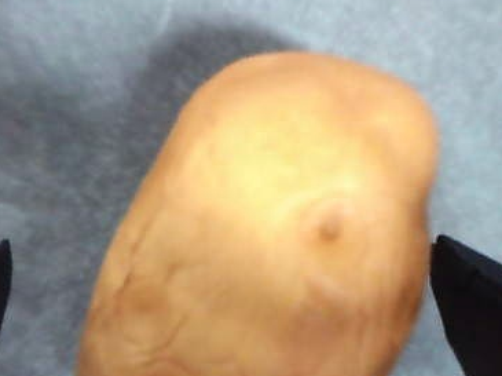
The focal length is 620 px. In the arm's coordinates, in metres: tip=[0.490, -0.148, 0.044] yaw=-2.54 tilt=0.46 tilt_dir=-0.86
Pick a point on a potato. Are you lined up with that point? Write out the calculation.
Potato: pixel (262, 280)
Spot straight below the gripper: (221, 259)
Error right in the image ~ 0.009 m
Error up in the image ~ -0.001 m
Image right, in the arm's axes = (cos(yaw), sin(yaw)) = (cos(-2.54), sin(-2.54)) = (-0.824, -0.566)
Image up, in the arm's axes = (-sin(yaw), cos(yaw)) = (0.566, -0.824)
Move = error right * image right + error up * image up = 0.009 * (-0.824, -0.566) + (-0.001) * (0.566, -0.824) = (-0.008, -0.004) m
Target = tip + move = (0.490, -0.148) + (-0.008, -0.004) = (0.482, -0.152) m
Distance to move = sqrt((-0.008)**2 + (-0.004)**2) = 0.009 m
Lined up (within 0.02 m)? 0.009 < 0.02, so yes
